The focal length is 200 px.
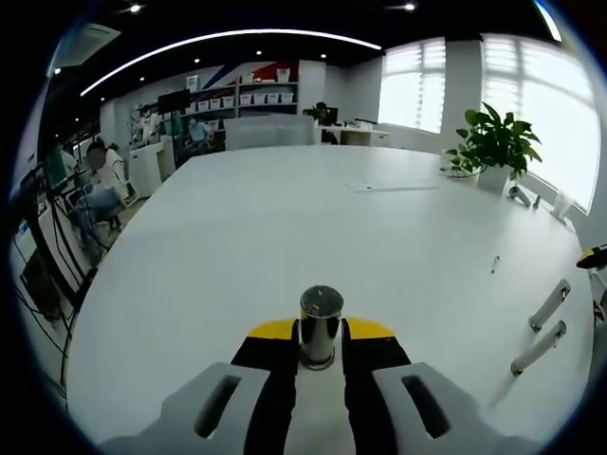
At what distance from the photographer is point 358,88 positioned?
12.296 feet

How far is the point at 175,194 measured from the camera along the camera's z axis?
352 mm

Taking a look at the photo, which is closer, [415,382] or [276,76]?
[415,382]

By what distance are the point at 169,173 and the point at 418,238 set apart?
3762 millimetres

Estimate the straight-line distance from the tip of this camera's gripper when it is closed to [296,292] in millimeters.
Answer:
58

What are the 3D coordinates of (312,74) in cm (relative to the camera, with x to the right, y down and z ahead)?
(-9.0, -388.9, 383.0)

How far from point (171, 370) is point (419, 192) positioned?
50.3 cm

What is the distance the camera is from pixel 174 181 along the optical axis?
0.431 meters

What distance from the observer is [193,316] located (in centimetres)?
13.4

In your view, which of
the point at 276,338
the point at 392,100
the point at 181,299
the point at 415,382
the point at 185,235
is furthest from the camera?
the point at 392,100

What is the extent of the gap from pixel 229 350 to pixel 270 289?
0.067 meters

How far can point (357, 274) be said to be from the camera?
191mm

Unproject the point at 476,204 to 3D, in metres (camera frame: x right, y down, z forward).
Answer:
(0.418, -0.073, 0.398)

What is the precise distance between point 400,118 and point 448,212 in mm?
3509

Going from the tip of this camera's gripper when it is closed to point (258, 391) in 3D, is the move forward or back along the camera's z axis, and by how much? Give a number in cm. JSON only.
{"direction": "back", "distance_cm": 6.6}

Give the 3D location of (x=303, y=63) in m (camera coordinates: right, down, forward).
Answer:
(-0.322, -4.123, 3.636)

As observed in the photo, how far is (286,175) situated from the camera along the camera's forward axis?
44.8 cm

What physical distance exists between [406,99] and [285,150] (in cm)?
326.3

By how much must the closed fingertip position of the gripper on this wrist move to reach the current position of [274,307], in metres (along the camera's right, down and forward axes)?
(-0.037, 0.003, 0.038)

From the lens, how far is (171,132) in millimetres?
2386

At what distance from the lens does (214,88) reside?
3293 millimetres

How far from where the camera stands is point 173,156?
102.73 inches

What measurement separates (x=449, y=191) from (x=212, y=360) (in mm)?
594

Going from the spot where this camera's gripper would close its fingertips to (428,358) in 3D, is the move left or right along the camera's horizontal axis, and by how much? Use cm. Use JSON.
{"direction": "right", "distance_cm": 8.0}

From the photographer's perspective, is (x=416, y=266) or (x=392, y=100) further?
(x=392, y=100)

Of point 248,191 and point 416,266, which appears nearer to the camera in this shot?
point 416,266

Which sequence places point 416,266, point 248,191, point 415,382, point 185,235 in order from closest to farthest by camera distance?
point 415,382
point 416,266
point 185,235
point 248,191
